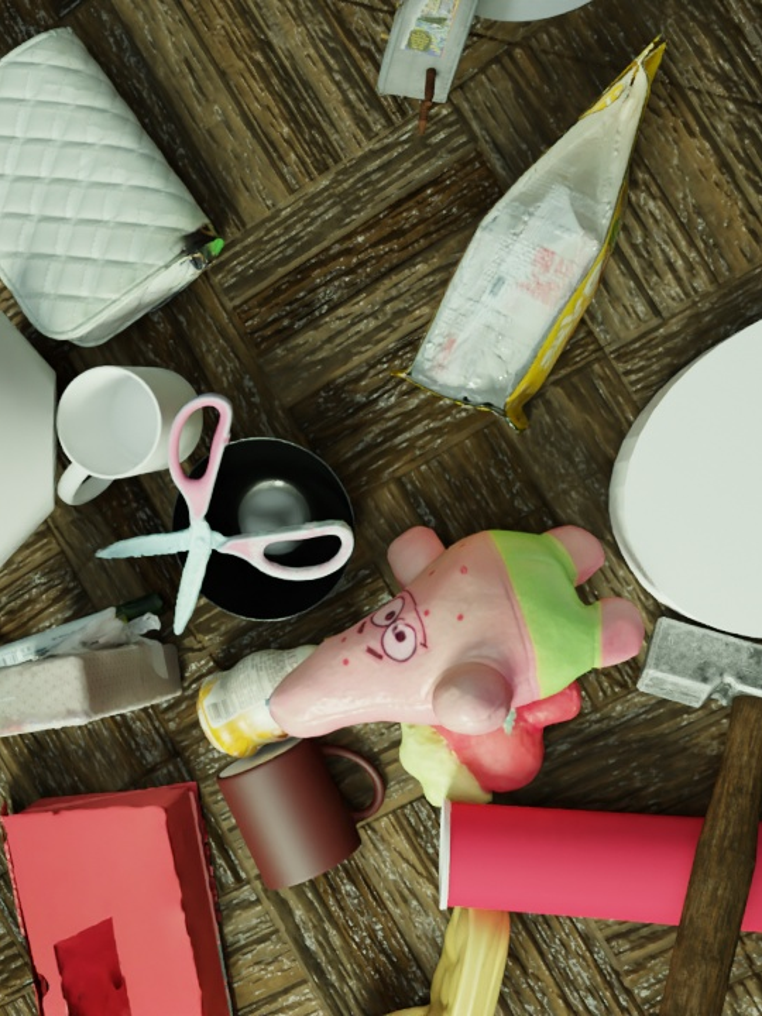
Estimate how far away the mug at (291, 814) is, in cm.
89.5
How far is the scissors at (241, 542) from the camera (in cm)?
84.6
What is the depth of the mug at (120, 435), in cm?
89.3
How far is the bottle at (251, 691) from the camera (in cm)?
89.1
